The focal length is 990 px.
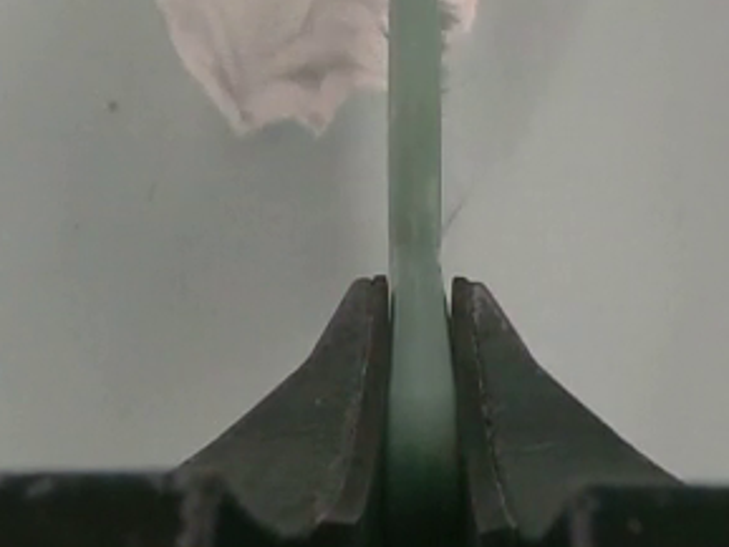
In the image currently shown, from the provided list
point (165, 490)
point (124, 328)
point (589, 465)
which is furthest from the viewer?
point (124, 328)

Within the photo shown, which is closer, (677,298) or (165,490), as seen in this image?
(165,490)

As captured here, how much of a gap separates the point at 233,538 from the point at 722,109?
393mm

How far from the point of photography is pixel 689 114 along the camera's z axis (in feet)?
1.295

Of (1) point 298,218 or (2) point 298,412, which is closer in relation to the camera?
(2) point 298,412

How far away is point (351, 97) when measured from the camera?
38.6 centimetres

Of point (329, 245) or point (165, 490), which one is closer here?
point (165, 490)

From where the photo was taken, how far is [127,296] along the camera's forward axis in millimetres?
375

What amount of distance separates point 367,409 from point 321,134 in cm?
29.6

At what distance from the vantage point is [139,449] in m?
0.372

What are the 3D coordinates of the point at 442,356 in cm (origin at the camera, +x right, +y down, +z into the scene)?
(0.9, 0.9, 11.6)

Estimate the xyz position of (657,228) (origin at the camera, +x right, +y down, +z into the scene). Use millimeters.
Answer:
(117, -19, 390)

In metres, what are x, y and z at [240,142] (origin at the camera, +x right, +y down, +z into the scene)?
(-0.048, -0.052, 0.382)

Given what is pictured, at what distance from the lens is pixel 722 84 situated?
39.7 centimetres

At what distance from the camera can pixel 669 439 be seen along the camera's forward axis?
1.260ft

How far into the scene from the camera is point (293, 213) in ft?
1.251

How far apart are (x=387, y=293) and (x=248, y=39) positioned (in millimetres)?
272

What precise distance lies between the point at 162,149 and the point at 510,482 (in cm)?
32.2

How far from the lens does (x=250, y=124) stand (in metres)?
0.382

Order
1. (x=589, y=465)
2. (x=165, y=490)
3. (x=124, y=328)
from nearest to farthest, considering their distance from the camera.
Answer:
1. (x=165, y=490)
2. (x=589, y=465)
3. (x=124, y=328)

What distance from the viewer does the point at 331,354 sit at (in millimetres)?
112

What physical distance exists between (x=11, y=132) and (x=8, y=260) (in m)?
0.049

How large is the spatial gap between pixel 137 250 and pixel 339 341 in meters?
0.274
